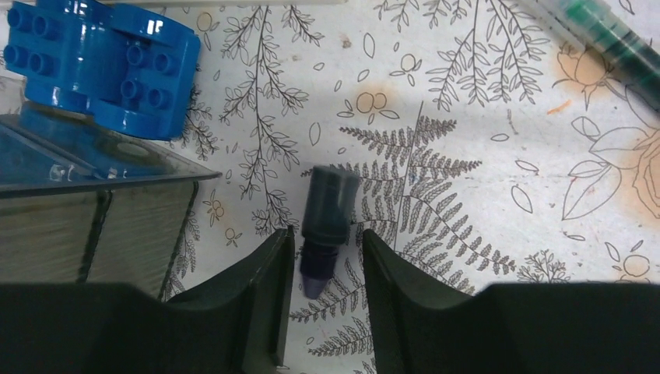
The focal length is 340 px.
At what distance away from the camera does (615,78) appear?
0.12m

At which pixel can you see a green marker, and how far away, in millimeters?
(599,27), 117 millimeters

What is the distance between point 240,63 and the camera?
0.16 m

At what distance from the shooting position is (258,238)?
0.17 meters

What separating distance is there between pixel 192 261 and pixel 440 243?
5.11 inches

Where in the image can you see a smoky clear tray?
(93, 202)

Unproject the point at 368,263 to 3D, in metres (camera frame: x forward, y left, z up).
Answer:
(0.118, -0.013, -0.026)

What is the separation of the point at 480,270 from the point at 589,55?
0.09 metres

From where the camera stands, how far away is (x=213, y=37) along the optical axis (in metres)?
0.17

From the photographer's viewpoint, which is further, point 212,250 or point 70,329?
point 212,250

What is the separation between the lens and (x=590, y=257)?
0.422ft

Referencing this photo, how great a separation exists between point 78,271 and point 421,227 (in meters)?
0.13

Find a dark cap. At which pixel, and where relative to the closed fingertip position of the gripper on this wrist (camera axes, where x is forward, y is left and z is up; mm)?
(327,210), offset (-7, 0, 10)

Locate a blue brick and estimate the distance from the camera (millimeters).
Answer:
[101,66], 153 millimeters

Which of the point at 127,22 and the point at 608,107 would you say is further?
the point at 127,22

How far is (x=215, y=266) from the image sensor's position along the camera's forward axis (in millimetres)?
178

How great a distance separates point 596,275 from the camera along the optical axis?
128 millimetres

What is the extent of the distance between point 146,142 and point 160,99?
39 mm

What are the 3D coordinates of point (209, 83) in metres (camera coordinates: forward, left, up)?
(0.170, 0.062, 0.054)

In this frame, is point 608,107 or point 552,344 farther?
point 608,107

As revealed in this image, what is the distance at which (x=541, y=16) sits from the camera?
12.6cm
